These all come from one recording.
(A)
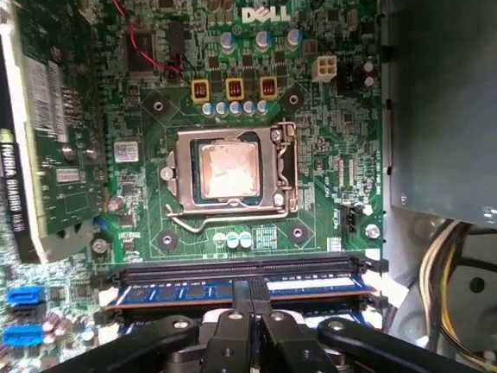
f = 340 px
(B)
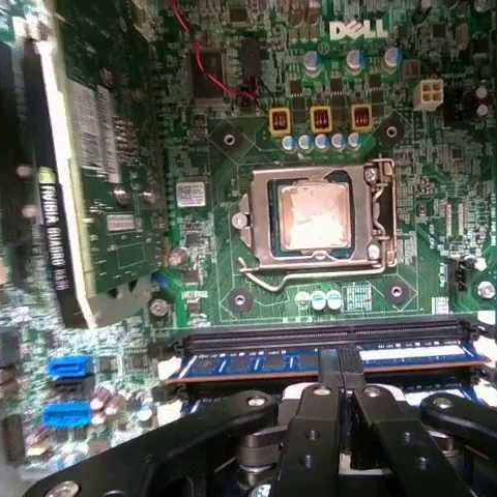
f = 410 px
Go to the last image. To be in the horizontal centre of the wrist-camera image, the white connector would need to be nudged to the left.
